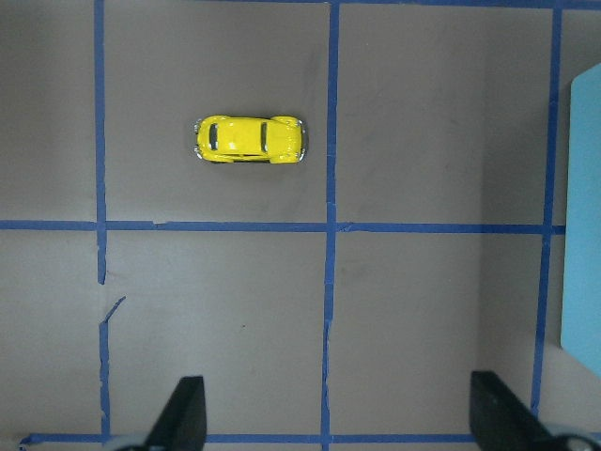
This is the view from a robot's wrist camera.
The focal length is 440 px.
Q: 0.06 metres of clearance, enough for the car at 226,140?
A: Yes.
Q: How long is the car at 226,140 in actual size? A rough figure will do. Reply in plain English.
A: Somewhere around 0.11 metres.
